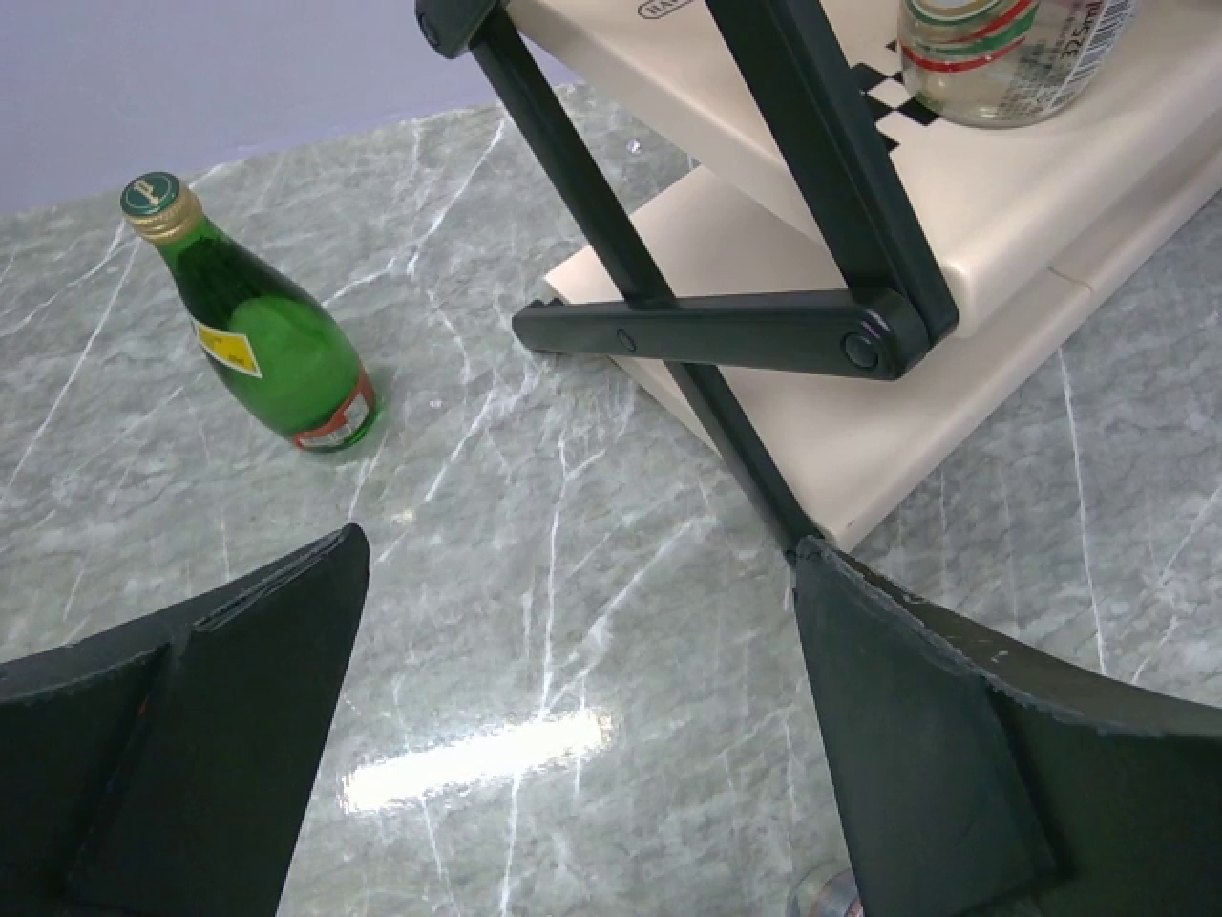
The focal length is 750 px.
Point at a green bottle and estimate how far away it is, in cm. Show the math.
Pixel: (258, 325)
Edge pixels: (121, 194), (362, 436)
Size in pixels = sqrt((362 - 121)**2 + (436 - 194)**2) = 342 px
Actual size ~ 18.1 cm
Depth = focal length * actual size / size in pixels = 750 * 18.1 / 342 = 39.7 cm
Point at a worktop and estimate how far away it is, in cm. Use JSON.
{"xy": [535, 535], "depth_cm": 42.7}
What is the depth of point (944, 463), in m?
0.428
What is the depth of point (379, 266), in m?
0.528
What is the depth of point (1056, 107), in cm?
22.2
